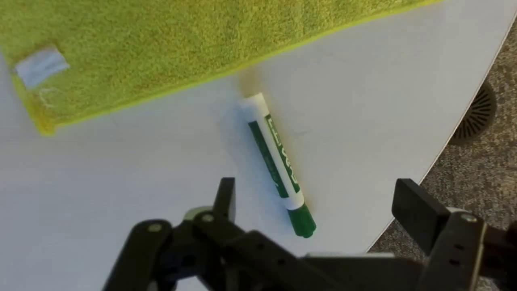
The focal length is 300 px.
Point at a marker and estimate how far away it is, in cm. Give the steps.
Position in the image: (279, 161)
Edges: (249, 96), (306, 237)
Size in the image = sqrt((306 - 249)^2 + (237 - 96)^2) = 152 px
Real size: about 12.1 cm
Distance from the camera = focal length * real size / size in the image = 300 * 12.1 / 152 = 23.9 cm
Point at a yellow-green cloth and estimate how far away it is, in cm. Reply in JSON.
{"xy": [161, 48], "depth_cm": 21.0}
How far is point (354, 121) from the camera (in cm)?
22.9
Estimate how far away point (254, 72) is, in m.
0.22
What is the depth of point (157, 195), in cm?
23.8
